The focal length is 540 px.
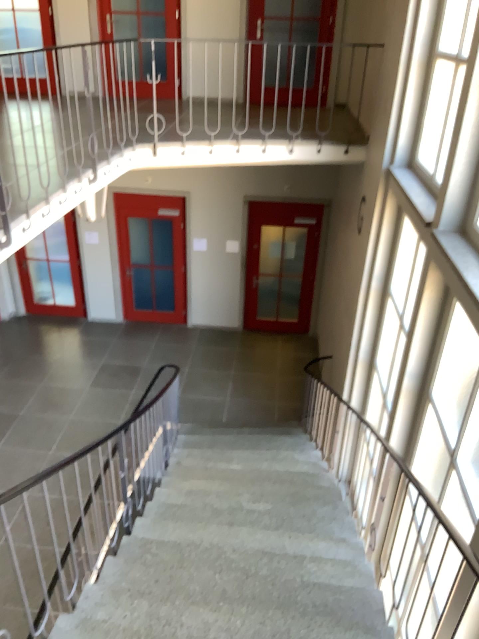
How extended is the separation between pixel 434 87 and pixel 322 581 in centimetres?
339

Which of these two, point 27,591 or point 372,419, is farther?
point 372,419

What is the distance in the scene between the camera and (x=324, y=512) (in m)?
4.20

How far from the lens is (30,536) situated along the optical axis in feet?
7.22

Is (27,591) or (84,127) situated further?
(84,127)

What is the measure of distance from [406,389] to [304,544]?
1303 mm

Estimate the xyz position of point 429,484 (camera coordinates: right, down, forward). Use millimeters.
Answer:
(1256, 1131, 3533)

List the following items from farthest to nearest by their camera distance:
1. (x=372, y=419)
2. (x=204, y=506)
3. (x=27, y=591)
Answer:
1. (x=372, y=419)
2. (x=204, y=506)
3. (x=27, y=591)

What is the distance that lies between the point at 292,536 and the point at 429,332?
5.49ft

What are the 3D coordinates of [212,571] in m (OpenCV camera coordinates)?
(-0.16, 1.52, 3.15)

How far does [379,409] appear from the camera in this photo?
15.3ft

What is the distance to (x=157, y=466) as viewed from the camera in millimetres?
4742

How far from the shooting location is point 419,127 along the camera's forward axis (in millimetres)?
4238

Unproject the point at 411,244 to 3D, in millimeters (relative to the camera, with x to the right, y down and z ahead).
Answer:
(1442, -566, 4465)

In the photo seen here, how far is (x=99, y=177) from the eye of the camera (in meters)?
4.42

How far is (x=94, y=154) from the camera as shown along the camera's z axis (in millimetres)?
4309

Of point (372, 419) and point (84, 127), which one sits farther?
point (372, 419)

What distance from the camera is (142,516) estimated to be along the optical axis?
3.84 m

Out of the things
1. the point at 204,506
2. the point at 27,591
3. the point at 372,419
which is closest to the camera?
the point at 27,591

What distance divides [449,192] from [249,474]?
3035mm

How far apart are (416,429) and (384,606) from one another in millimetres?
1253

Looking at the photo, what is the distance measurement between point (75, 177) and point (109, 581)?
9.19 feet

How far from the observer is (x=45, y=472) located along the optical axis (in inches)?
92.2
